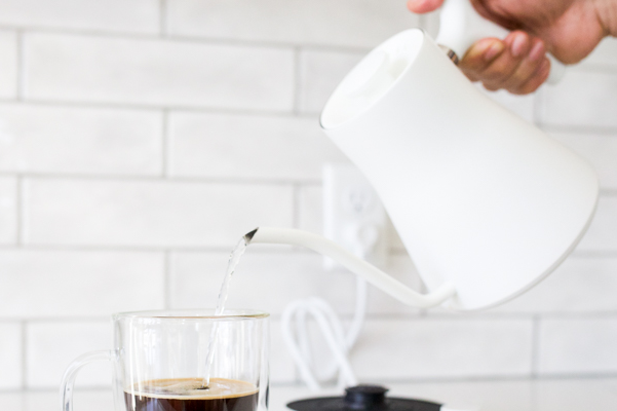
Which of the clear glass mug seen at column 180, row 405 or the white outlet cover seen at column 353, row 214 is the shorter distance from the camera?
The clear glass mug.

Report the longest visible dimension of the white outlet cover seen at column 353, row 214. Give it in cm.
11.2 cm.

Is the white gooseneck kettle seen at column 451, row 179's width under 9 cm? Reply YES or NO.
NO.

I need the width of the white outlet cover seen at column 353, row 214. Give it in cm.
6.3 cm.

